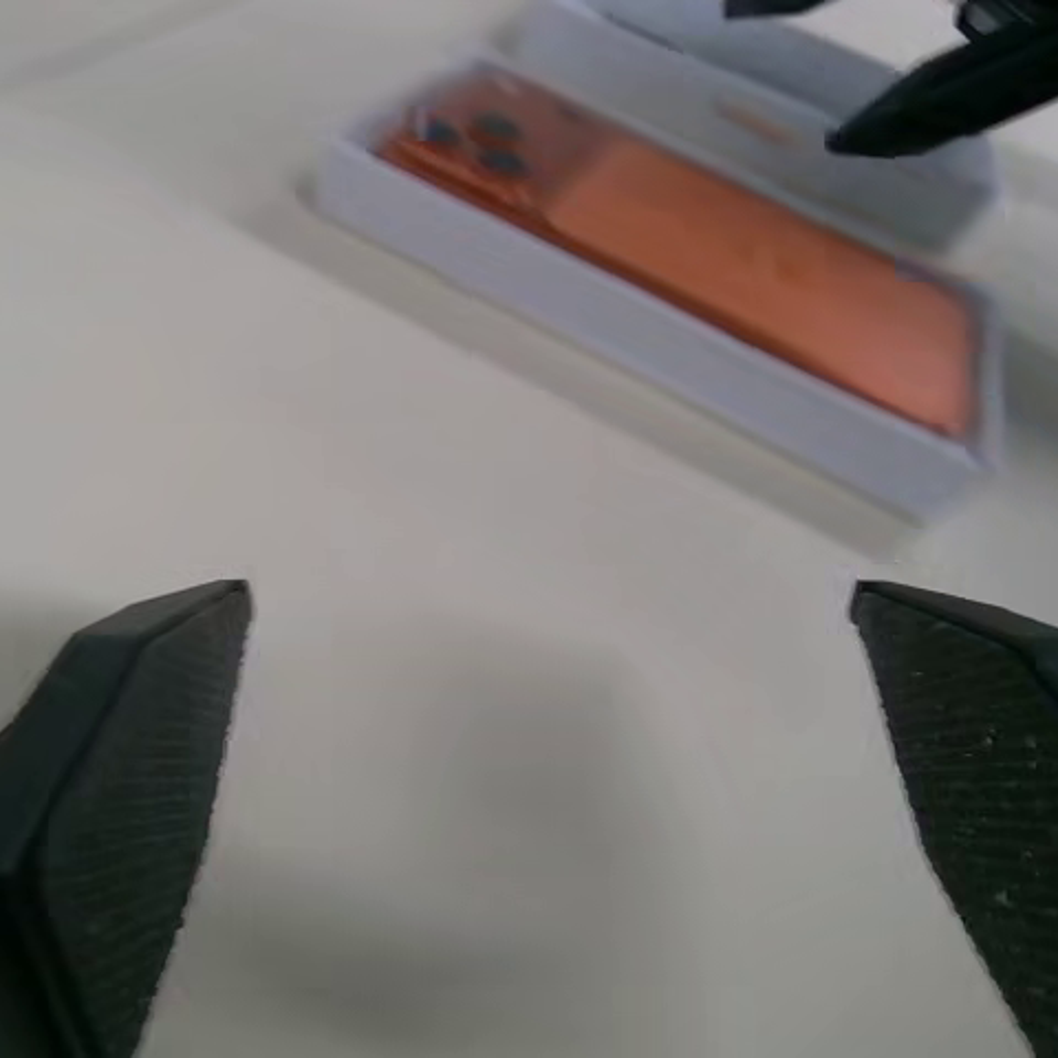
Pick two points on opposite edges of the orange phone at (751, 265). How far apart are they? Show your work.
Real size ≈ 15.9 cm
Endpoints: (428, 104), (972, 376)
Size in pixels = √((972 - 428)² + (376 - 104)²) = 608 px
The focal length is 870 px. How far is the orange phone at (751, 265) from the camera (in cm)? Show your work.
Depth = focal length · real size / size in pixels = 870 · 15.9 / 608 = 22.8 cm
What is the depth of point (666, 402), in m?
0.226
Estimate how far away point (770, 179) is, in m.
0.300
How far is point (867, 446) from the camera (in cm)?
20.4
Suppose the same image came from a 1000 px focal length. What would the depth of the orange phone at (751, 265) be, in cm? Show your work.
Depth = focal length · real size / size in pixels = 1000 · 15.9 / 608 = 26.2 cm
